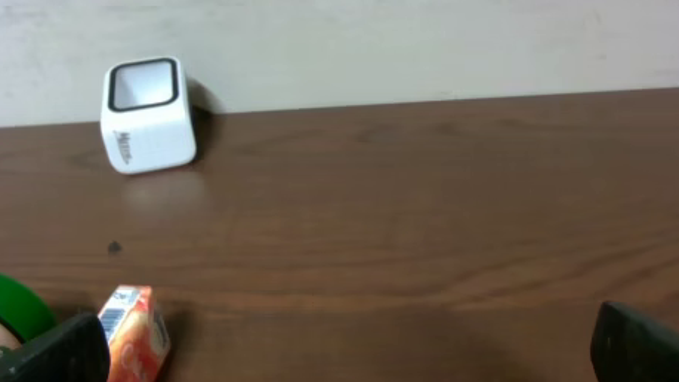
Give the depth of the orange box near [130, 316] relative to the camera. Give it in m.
0.256 meters
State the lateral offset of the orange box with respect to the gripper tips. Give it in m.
left 0.114 meters
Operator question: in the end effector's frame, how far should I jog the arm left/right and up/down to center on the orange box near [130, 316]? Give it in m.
left 0.114 meters and down 0.104 meters
